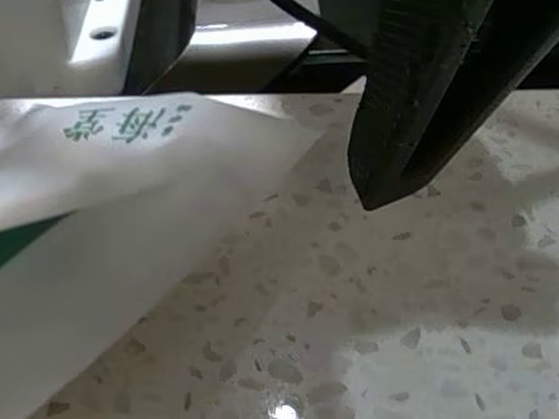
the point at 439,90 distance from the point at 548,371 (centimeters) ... 5
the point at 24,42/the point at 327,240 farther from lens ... point at 24,42
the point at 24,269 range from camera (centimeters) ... 11
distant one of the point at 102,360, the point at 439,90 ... point at 102,360
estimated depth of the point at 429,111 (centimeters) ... 11
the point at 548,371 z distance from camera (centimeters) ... 13
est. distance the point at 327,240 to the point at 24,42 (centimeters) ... 22
